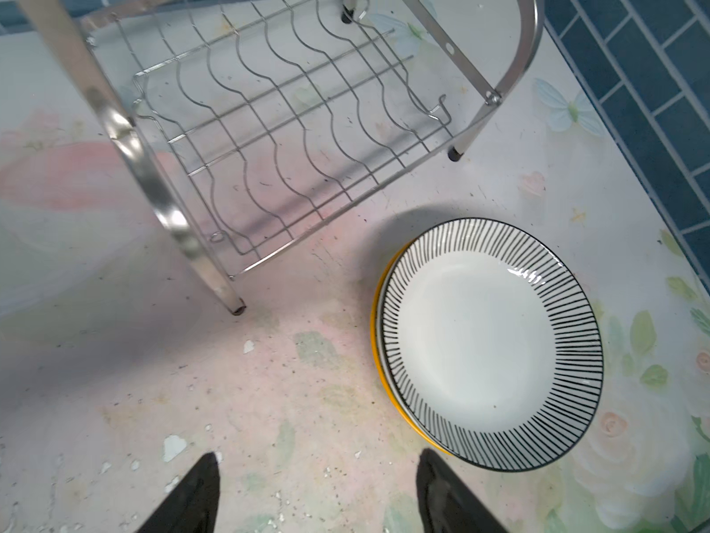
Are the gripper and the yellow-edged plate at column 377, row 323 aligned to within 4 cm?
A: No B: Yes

A: No

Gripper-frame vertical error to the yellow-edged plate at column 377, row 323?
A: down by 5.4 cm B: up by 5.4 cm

A: down by 5.4 cm

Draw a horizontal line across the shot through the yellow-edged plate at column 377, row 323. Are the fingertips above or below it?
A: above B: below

B: below

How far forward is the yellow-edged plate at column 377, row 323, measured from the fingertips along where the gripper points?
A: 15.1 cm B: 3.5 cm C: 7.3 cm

A: 15.1 cm

